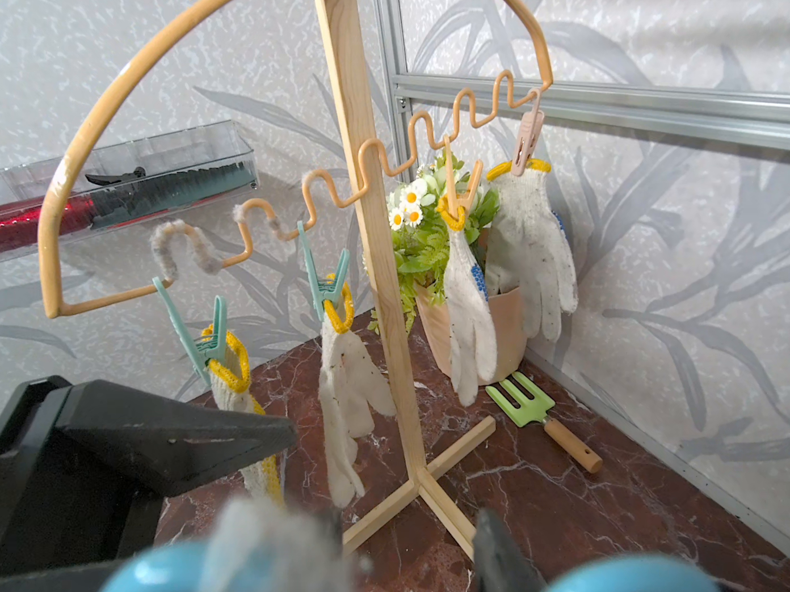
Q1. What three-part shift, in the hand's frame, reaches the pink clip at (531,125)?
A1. Along the gripper's own axes, the pink clip at (531,125) is offset from the fingertips by 12.1 centimetres right, 6.8 centimetres up and 34.4 centimetres forward.

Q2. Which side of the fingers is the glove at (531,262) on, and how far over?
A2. Lining my fingers up with the glove at (531,262) takes a sideways move of 14.9 centimetres right.

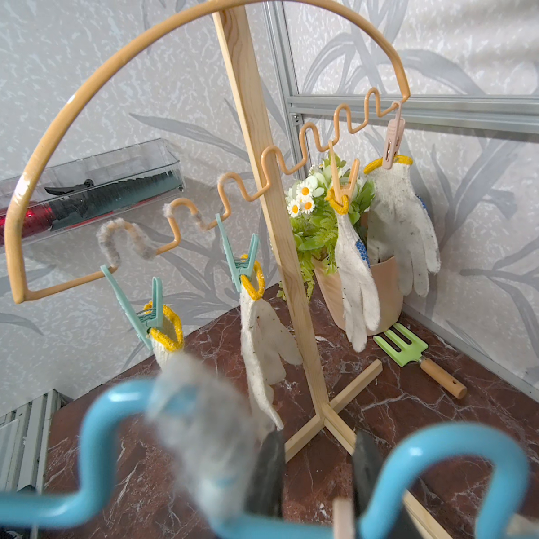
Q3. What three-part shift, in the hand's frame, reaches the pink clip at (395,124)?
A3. Along the gripper's own axes, the pink clip at (395,124) is offset from the fingertips by 9.7 centimetres right, 7.2 centimetres up and 35.3 centimetres forward.

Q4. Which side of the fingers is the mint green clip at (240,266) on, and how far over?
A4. Lining my fingers up with the mint green clip at (240,266) takes a sideways move of 7.4 centimetres left.

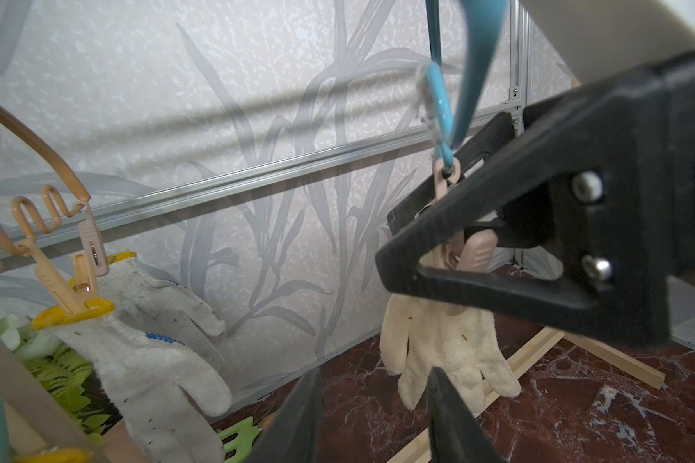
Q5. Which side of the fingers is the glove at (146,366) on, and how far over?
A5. Lining my fingers up with the glove at (146,366) takes a sideways move of 20.5 centimetres left.

